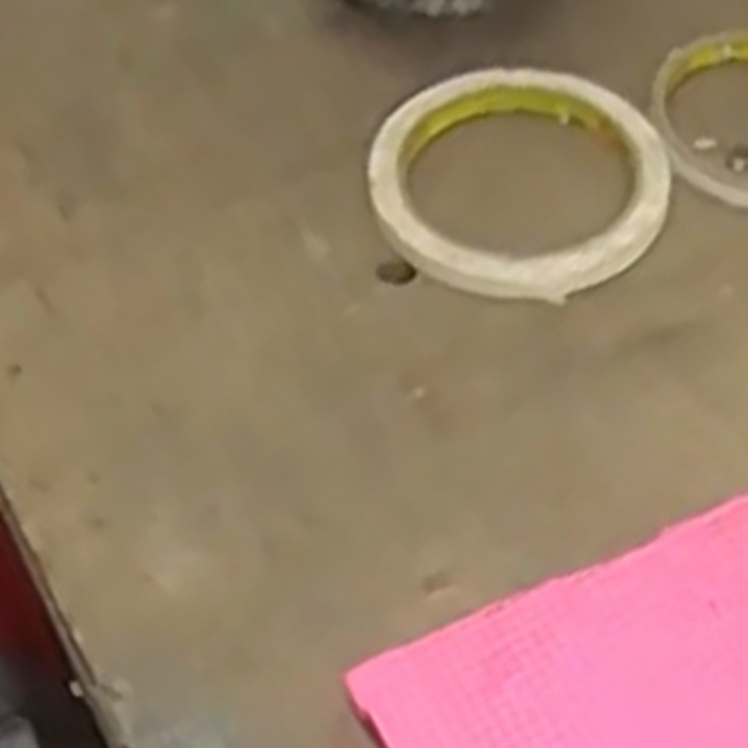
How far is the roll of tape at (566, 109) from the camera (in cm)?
54.8
